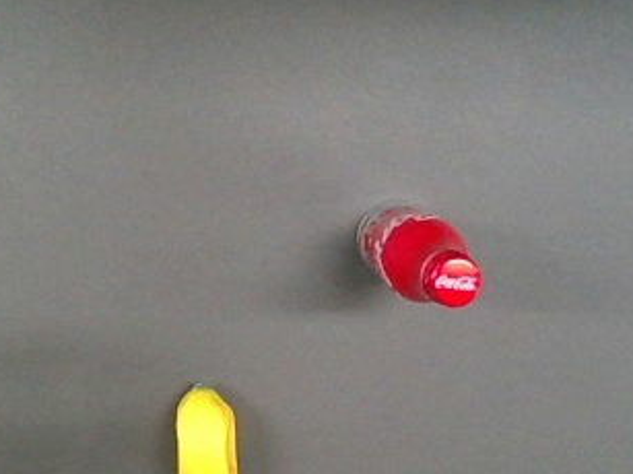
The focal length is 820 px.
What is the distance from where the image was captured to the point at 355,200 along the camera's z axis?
23.59 inches

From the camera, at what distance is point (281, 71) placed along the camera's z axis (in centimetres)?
58.3

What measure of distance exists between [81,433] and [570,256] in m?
0.39

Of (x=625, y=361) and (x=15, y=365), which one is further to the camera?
(x=625, y=361)

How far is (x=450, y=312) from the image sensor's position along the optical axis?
0.62 m

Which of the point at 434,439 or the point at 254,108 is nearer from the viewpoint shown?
the point at 254,108

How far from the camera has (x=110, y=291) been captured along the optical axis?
1.935ft

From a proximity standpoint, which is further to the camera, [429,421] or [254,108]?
[429,421]

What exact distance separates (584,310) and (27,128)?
428 mm

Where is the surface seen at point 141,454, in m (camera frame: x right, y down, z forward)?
(-0.133, 0.166, 0.609)

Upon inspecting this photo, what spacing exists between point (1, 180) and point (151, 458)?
0.766 ft

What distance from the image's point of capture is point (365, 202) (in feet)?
1.97

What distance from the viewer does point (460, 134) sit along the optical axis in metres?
0.60

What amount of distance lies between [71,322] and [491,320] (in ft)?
1.03

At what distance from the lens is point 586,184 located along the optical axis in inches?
24.13

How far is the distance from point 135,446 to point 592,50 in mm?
443

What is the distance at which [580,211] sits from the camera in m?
0.61

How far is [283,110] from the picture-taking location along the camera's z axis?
23.07 inches

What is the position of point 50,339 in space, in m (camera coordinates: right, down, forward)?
(-0.195, 0.075, 0.590)

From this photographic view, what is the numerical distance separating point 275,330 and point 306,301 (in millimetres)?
31

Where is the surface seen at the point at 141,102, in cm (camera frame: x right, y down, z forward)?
(-12.3, -9.5, 57.6)
